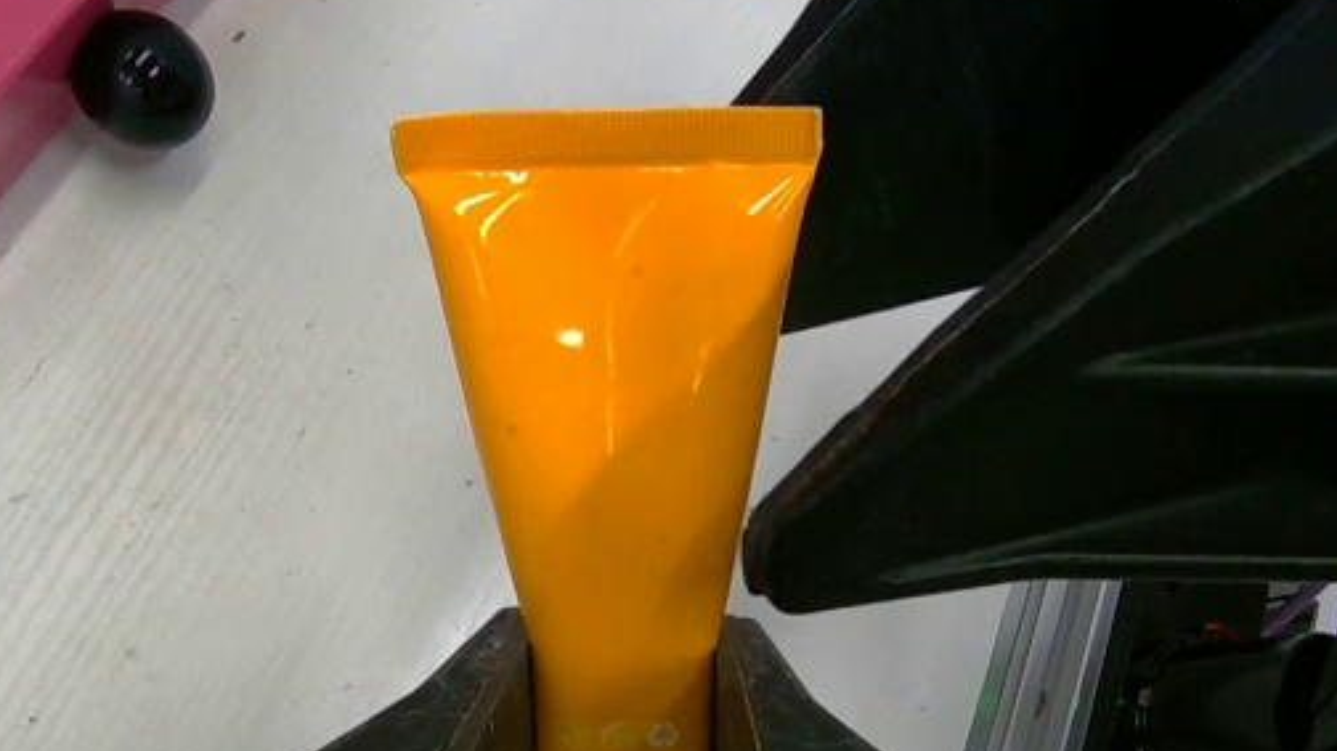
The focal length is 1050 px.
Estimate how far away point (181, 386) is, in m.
0.254
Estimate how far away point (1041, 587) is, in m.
0.378
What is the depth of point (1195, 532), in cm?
11.2
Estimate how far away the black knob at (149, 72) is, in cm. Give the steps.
Actual span ≈ 2.9 cm
Edges: (109, 134), (179, 28)
Span in pixels = √((179 − 109)² + (134 − 28)²) = 127 px
Depth = focal length × actual span / span in pixels = 1050 × 2.9 / 127 = 24.0 cm
